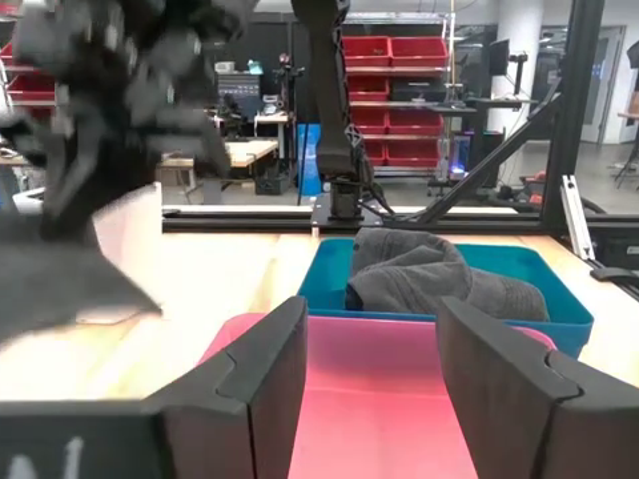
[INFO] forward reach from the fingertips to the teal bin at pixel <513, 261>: 0.375 meters
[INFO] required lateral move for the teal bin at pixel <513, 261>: Right
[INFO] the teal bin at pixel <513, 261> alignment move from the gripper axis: 0.199 meters right, 0.137 meters down
